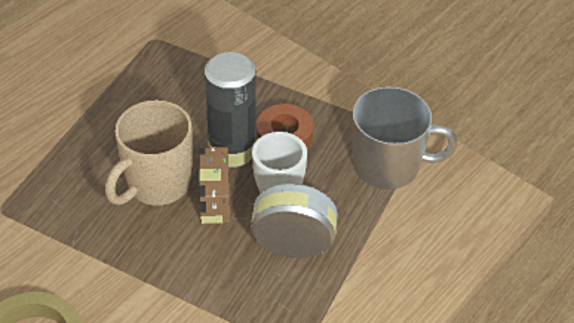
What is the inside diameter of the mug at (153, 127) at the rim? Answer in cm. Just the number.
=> 7.3
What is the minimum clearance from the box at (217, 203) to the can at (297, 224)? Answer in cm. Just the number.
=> 2.8
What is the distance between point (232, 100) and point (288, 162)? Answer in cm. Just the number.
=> 11.3
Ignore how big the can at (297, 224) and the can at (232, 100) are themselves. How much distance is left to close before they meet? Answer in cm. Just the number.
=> 8.5
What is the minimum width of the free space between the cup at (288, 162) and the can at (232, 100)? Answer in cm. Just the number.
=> 1.6
